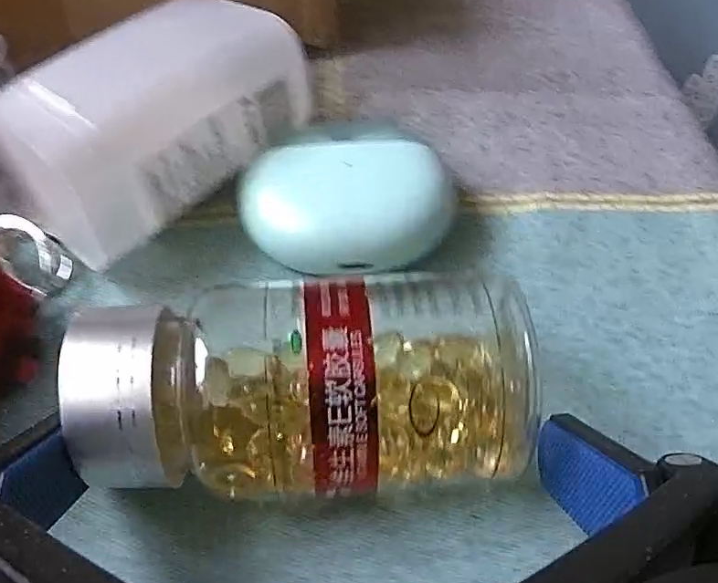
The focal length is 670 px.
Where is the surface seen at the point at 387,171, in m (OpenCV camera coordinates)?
(0.008, -0.032, 0.181)

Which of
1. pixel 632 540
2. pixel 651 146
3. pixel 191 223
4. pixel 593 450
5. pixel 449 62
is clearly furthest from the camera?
pixel 449 62

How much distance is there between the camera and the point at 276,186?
181mm

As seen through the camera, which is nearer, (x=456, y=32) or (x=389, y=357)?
(x=389, y=357)

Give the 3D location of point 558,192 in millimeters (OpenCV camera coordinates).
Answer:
(64, -31, 210)

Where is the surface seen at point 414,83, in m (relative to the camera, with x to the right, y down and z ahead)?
(0.021, -0.076, 0.240)

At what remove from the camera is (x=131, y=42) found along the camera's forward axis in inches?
7.26

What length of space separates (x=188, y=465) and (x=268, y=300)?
0.111 ft

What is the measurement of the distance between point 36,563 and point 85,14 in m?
0.206

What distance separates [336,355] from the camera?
0.116 meters

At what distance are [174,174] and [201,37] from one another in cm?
4.5

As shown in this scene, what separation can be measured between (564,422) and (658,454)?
0.052 meters

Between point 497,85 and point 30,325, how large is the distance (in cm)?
18.0

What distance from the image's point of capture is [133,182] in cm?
16.5

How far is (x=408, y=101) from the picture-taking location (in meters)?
0.234

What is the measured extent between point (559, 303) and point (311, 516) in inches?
3.54

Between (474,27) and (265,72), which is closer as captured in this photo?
(265,72)

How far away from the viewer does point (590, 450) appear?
0.367 ft

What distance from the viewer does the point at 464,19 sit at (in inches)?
10.52

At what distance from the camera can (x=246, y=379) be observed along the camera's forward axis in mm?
115

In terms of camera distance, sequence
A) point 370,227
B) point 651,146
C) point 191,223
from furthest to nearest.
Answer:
point 651,146, point 191,223, point 370,227

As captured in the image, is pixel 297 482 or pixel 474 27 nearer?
pixel 297 482

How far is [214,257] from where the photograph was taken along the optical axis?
0.191 metres
